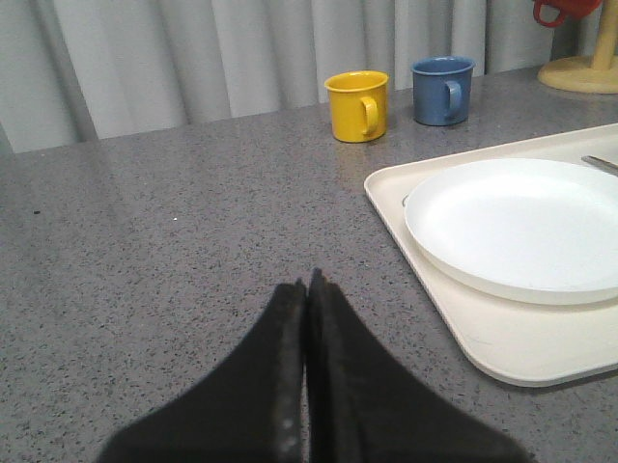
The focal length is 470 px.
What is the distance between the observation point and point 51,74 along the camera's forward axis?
26.20 inches

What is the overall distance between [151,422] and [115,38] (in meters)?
0.686

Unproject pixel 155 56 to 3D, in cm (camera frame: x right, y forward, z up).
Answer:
(-21.5, 66.6, 21.5)

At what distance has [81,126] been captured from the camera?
28.27 inches

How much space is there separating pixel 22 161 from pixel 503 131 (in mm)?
638

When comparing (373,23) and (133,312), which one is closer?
(133,312)

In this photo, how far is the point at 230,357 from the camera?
8.3cm

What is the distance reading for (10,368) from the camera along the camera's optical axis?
0.318 metres

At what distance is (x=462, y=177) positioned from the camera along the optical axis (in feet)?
1.452

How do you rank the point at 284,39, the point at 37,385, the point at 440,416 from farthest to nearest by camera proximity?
1. the point at 284,39
2. the point at 37,385
3. the point at 440,416

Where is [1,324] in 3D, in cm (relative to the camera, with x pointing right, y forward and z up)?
(-23.3, 36.1, -8.7)

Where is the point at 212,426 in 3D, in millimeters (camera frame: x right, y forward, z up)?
(-12, 61, -28)

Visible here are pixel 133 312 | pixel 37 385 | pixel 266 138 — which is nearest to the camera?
pixel 37 385

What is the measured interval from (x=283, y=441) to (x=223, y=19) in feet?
2.229

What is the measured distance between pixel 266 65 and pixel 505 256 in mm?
472

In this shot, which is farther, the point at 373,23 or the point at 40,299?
the point at 373,23

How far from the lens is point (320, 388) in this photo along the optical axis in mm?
89

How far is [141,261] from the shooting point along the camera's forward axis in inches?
16.12

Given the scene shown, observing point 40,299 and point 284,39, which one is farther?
point 284,39

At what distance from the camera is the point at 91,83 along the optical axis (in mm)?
671

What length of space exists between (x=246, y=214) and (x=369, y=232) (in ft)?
0.410

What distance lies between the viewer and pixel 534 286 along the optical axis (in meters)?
0.321

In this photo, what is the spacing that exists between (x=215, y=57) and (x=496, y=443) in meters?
0.698
